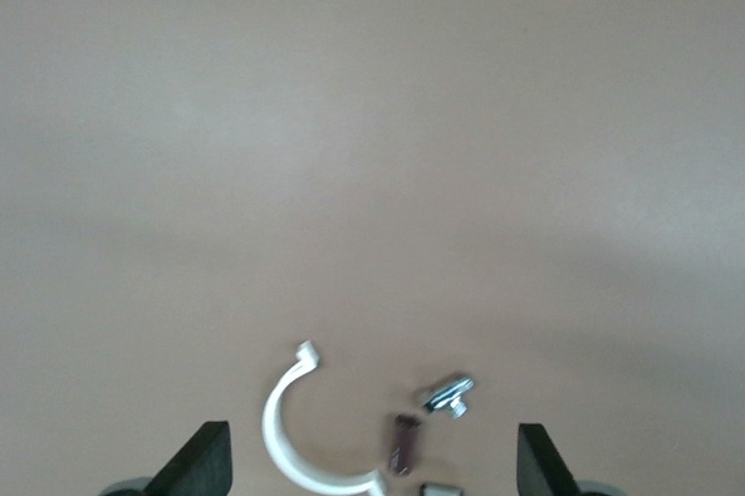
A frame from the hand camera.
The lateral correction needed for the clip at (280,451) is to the left.
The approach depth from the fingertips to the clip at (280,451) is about 37.2 cm.
